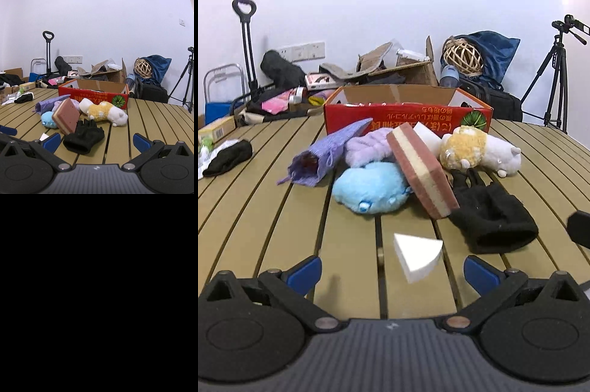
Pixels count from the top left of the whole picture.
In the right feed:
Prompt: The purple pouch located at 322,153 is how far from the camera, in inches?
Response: Somewhere near 10.3 in.

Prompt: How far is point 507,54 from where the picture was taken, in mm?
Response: Its depth is about 811 mm.

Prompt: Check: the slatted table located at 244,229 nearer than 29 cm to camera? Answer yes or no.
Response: Yes.

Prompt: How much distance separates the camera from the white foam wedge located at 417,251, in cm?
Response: The white foam wedge located at 417,251 sits about 18.3 cm away.

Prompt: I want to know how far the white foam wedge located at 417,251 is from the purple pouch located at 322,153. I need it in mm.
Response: ~164 mm

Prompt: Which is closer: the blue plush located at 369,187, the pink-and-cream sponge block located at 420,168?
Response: I'd say the pink-and-cream sponge block.

